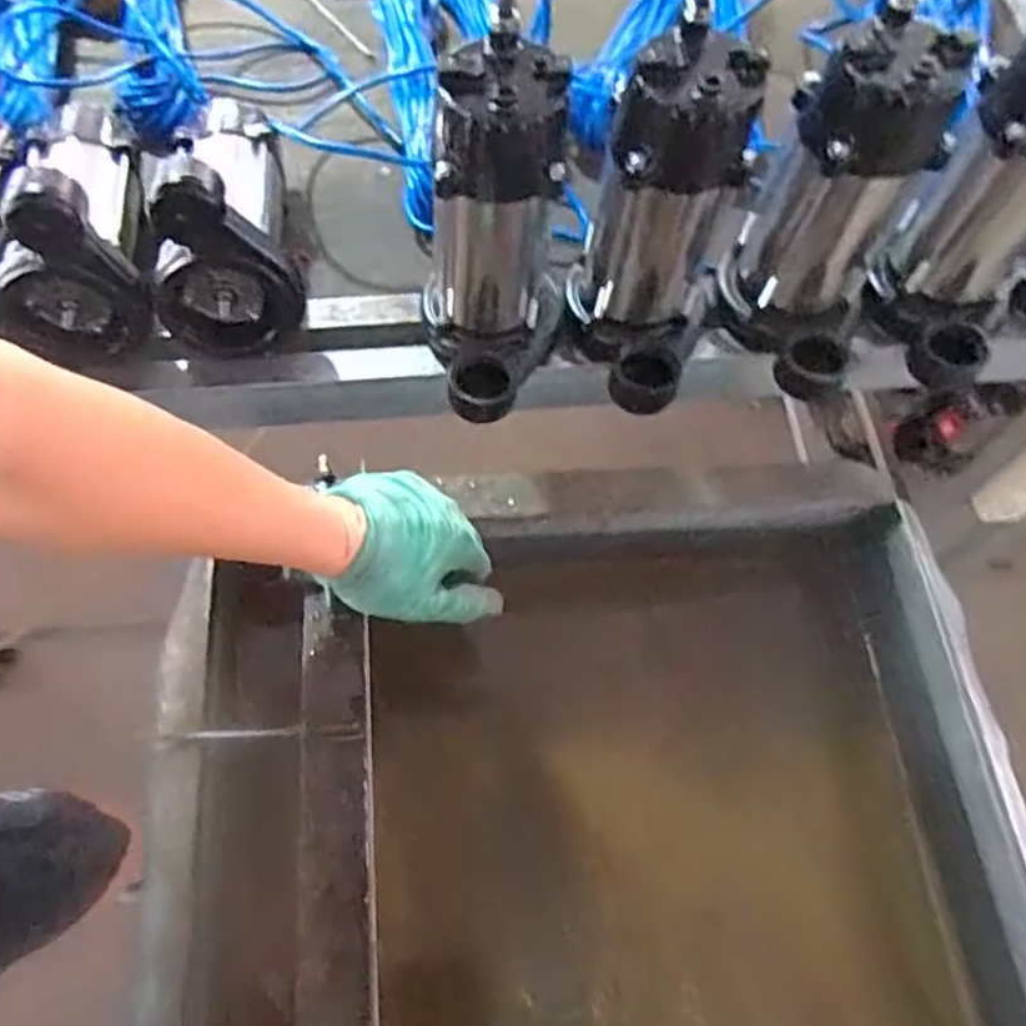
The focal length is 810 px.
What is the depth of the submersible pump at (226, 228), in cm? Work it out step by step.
Opposite edges: (212, 99), (262, 354)
Physical span ≈ 22.4 cm
Apparent span = sqrt((262 - 212)^2 + (354 - 99)^2) = 260 px
Depth = focal length * physical span / apparent span = 810 * 22.4 / 260 = 69.8 cm
